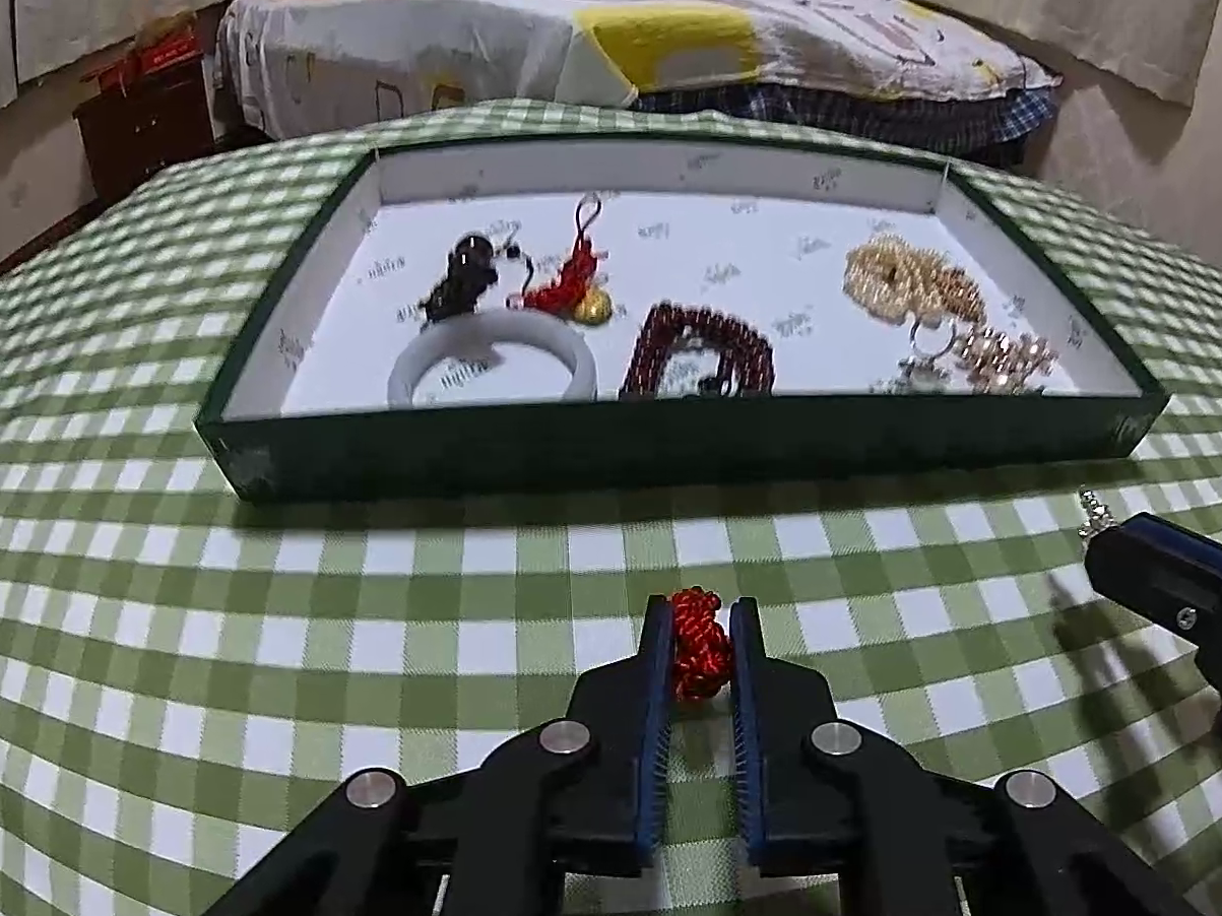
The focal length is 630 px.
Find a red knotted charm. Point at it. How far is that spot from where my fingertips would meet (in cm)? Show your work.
Where the fingertips would meet: at (701, 626), depth ≈ 13.1 cm
Red knotted charm: at (700, 671), depth ≈ 11.1 cm
Ahead = object depth - fingertip depth = 11.1 - 13.1 = -2.0 cm
Right of the fingertips ≈ 0.0 cm
Down from the fingertips ≈ 0.4 cm
Straight-line distance = √(ahead² + right² + down²) = √((-2.0)² + 0.0² + 0.4²) = 2.0 cm
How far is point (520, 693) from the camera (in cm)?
13.5
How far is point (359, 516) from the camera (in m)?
0.16
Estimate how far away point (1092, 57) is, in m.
1.10
